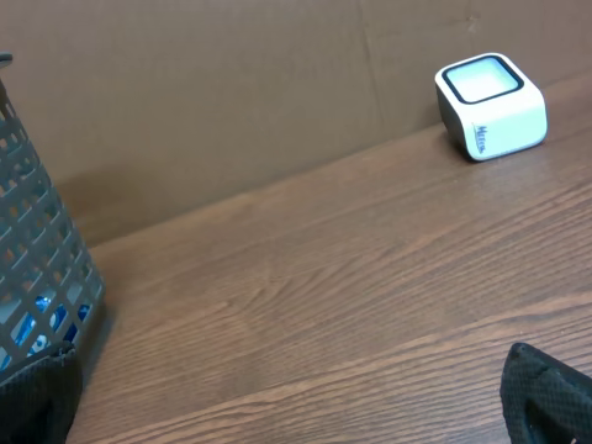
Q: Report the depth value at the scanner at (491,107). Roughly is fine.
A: 0.46 m
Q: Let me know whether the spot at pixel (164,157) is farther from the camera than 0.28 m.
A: yes
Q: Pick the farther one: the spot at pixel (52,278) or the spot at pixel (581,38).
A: the spot at pixel (581,38)
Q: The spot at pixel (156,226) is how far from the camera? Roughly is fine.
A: 0.65 m
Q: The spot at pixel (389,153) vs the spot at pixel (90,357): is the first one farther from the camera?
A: yes
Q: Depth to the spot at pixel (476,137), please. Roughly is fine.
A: 0.47 m
